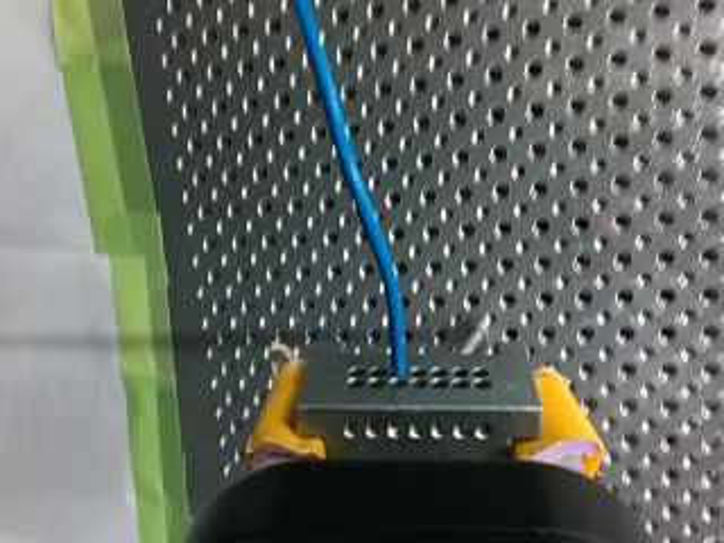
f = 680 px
Input: Find the depth of the connector at column 415, row 392.
[1] 1.1 cm
[2] 5.2 cm
[3] 11.3 cm
[4] 2.4 cm
Output: [3]
Input: closer to camera: the surface at column 440, row 376 or the surface at column 634, row 426?
[1] the surface at column 440, row 376
[2] the surface at column 634, row 426
Output: [1]
Input: Range to the surface at column 612, row 376?
[1] 170.7 cm
[2] 77.7 cm
[3] 16.1 cm
[4] 35.4 cm
Output: [4]
Input: Report the point-to-point distance between the connector at column 415, row 392 and the surface at column 668, row 197.
[1] 140.4 cm
[2] 46.2 cm
[3] 26.5 cm
[4] 80.6 cm
Output: [3]
Input: Say the depth of the surface at column 530, row 82.
[1] 34.2 cm
[2] 6.6 cm
[3] 11.5 cm
[4] 19.8 cm
Output: [1]
